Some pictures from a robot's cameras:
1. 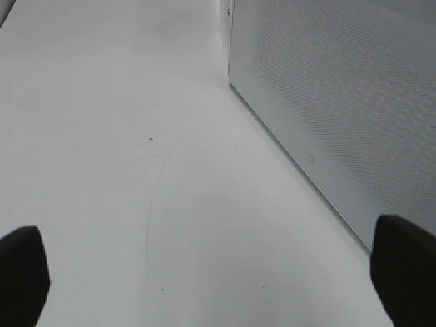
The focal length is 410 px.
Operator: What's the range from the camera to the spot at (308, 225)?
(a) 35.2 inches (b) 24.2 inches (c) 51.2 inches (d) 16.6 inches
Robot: (d) 16.6 inches
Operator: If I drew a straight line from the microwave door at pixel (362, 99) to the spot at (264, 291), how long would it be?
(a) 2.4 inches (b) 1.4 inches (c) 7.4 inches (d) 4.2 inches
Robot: (c) 7.4 inches
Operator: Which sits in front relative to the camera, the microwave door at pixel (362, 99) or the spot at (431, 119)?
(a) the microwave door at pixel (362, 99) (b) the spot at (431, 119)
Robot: (b) the spot at (431, 119)
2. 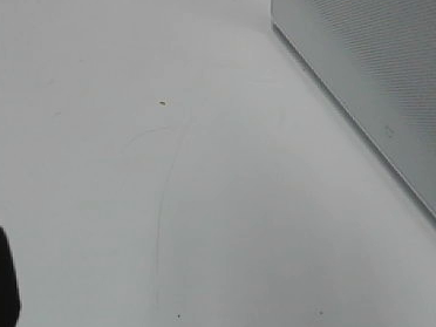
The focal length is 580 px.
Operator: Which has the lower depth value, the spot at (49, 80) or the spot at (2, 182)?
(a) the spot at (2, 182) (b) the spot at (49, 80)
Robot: (a) the spot at (2, 182)
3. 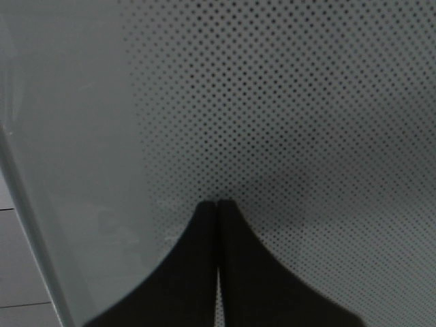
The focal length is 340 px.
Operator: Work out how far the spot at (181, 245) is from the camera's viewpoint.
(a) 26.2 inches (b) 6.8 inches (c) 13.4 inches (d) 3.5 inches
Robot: (d) 3.5 inches
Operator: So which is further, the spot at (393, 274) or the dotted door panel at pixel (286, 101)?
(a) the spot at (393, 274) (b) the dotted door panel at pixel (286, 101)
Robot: (a) the spot at (393, 274)
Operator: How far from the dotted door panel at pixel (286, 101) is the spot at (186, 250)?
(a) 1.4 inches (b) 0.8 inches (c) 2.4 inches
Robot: (c) 2.4 inches
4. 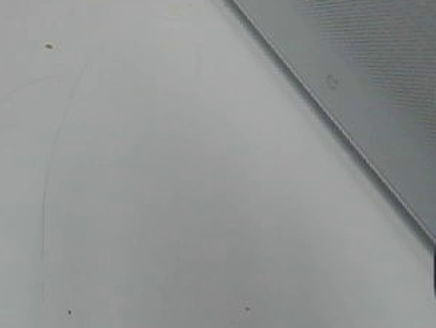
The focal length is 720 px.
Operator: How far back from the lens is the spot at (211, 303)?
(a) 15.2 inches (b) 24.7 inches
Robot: (a) 15.2 inches
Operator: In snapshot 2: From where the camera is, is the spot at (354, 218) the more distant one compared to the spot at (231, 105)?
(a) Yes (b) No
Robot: (b) No
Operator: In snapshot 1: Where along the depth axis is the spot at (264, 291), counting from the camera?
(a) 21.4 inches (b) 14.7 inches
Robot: (b) 14.7 inches
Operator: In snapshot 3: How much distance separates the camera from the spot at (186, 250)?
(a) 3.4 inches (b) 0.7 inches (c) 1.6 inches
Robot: (a) 3.4 inches
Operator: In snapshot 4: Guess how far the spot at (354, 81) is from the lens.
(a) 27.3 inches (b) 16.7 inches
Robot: (b) 16.7 inches
